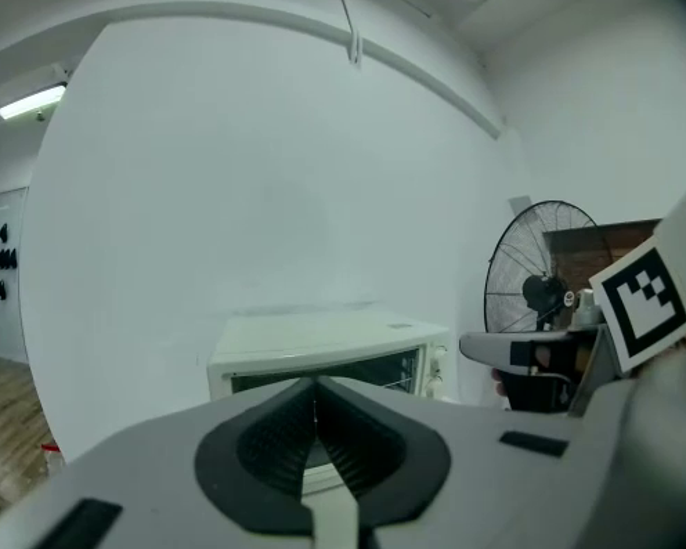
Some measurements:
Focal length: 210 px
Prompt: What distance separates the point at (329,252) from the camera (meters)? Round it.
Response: 0.57 m.

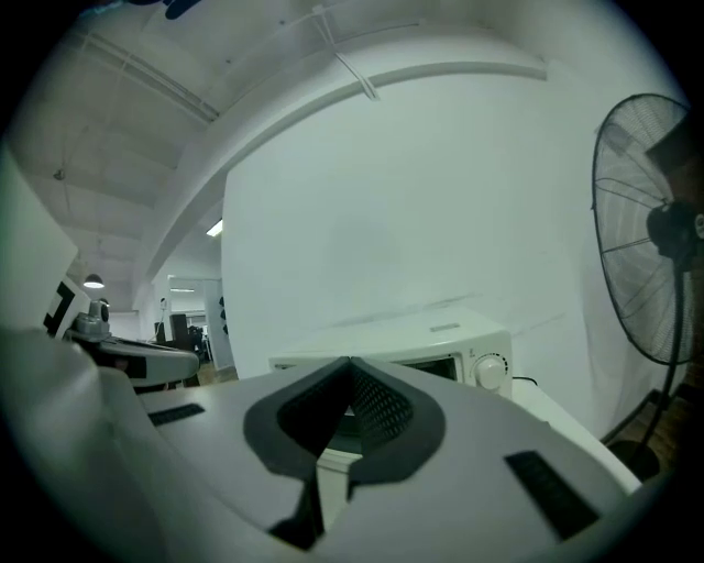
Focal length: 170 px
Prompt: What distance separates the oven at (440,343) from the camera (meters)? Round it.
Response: 0.19 m.

